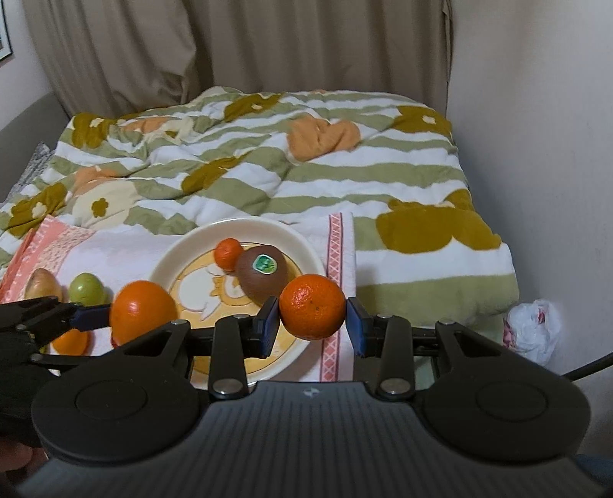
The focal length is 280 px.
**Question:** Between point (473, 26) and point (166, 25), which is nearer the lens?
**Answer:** Point (473, 26) is closer.

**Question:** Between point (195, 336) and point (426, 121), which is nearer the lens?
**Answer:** Point (195, 336) is closer.

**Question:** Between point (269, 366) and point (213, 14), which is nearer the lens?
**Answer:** Point (269, 366) is closer.

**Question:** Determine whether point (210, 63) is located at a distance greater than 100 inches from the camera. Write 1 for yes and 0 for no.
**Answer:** 0

